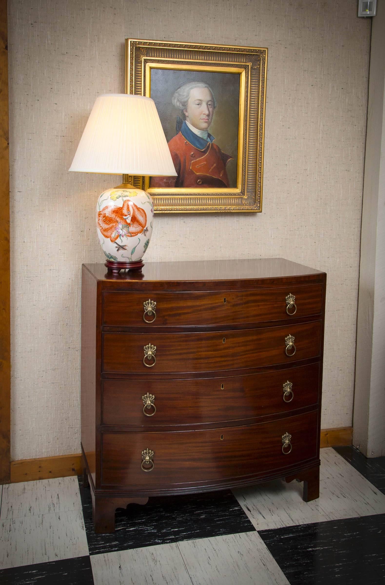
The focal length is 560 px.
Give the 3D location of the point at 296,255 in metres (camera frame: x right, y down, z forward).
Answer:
(0.52, -0.19, 2.83)

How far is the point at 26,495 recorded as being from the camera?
2477 millimetres

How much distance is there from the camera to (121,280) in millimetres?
2072

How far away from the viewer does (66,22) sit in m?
2.35

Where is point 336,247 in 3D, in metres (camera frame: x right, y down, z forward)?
(0.74, -0.23, 2.89)

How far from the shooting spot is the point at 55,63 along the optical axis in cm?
236

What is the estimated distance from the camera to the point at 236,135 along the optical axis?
2.60 meters

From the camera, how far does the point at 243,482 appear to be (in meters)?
2.31

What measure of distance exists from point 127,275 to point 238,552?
3.70ft

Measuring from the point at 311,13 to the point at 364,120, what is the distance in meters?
0.57

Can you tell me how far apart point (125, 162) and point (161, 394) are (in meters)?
0.88

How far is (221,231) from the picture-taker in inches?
106

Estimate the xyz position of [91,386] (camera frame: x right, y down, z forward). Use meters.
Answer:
(-0.41, 0.38, 2.27)

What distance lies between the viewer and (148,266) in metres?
2.42

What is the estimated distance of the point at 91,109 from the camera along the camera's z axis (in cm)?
239

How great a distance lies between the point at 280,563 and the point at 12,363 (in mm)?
1391

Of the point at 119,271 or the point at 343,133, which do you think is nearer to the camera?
the point at 119,271

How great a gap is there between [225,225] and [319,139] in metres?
0.64

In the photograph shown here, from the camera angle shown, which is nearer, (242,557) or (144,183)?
(242,557)

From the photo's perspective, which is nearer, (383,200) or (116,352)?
(116,352)

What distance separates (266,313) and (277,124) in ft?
3.25
